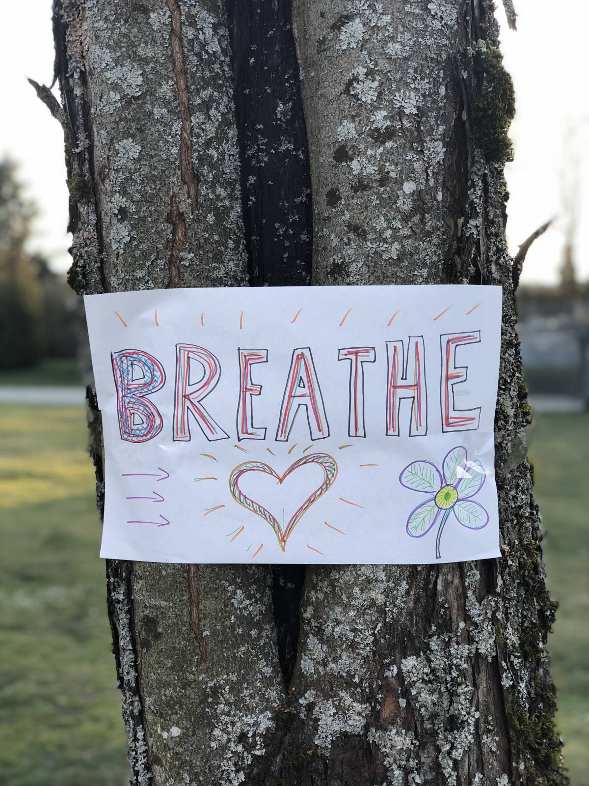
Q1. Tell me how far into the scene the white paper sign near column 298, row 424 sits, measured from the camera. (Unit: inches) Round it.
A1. 29 in or so.

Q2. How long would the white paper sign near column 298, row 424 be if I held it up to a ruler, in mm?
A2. 265 mm.

